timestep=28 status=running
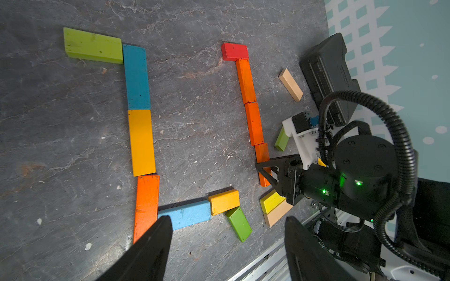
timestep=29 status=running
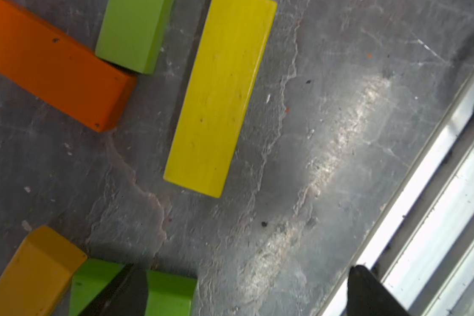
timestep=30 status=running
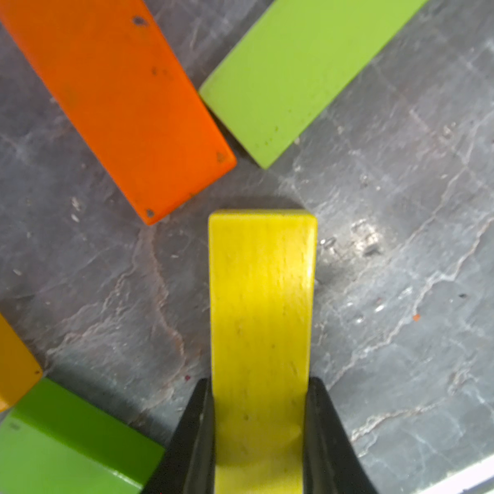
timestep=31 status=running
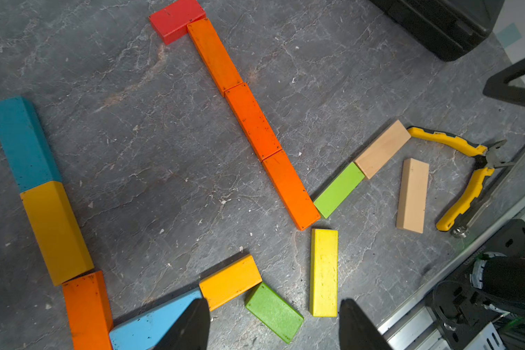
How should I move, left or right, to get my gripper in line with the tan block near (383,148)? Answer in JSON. {"result": "right"}
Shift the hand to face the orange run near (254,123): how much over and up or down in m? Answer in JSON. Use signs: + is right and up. {"right_m": -0.021, "up_m": 0.021}
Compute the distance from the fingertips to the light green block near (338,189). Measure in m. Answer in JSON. {"result_m": 0.211}
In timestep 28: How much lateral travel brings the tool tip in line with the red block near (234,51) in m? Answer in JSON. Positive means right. {"right_m": 0.017}
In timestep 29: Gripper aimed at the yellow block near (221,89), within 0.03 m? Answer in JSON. {"result": false}
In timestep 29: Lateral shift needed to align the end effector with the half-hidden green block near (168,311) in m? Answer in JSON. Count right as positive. {"right_m": -0.037}
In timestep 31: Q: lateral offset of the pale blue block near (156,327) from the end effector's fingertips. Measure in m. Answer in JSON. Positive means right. {"right_m": -0.112}
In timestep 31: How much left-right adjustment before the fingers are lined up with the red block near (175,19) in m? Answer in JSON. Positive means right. {"right_m": -0.115}
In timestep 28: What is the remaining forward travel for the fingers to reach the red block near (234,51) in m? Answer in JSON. {"result_m": 0.312}
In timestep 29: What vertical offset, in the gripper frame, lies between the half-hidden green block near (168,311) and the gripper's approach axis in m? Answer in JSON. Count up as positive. {"up_m": -0.052}
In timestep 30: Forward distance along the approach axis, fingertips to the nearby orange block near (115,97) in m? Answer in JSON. {"result_m": 0.008}
